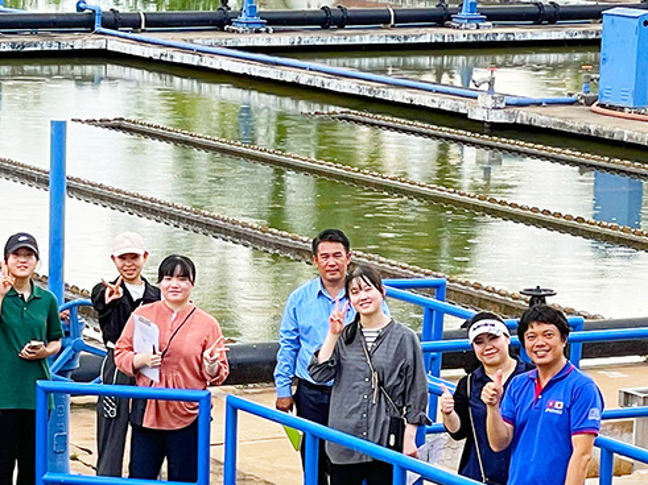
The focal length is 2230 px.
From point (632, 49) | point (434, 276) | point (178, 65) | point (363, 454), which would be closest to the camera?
point (363, 454)

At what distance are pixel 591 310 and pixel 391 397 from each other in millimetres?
7686

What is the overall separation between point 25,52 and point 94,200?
10.7m

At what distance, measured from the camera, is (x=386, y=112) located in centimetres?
2610

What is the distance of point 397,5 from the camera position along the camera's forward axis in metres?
39.1

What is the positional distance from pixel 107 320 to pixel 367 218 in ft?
33.4

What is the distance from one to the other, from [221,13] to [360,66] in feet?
8.56

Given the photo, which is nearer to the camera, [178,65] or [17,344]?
[17,344]

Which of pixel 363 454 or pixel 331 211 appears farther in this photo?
pixel 331 211

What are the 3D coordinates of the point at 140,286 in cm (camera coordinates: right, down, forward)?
(-75, 18, 908)

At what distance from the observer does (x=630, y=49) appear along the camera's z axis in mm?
24626

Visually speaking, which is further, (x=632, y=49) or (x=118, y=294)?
(x=632, y=49)

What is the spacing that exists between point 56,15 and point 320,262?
896 inches

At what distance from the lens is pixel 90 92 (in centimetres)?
2671

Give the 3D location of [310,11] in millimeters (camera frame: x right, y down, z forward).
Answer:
(-206, -3439, 33481)

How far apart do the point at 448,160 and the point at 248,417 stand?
1133cm

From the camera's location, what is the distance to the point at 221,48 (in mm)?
29467

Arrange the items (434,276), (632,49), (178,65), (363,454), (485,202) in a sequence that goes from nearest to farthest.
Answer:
(363,454) < (434,276) < (485,202) < (632,49) < (178,65)

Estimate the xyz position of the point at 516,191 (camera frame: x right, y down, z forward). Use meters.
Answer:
(1.76, -0.46, 20.77)

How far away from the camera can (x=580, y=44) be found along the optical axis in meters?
33.5

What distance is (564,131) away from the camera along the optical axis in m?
24.2

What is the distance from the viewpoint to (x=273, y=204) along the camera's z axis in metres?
19.5

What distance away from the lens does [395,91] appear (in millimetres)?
26089
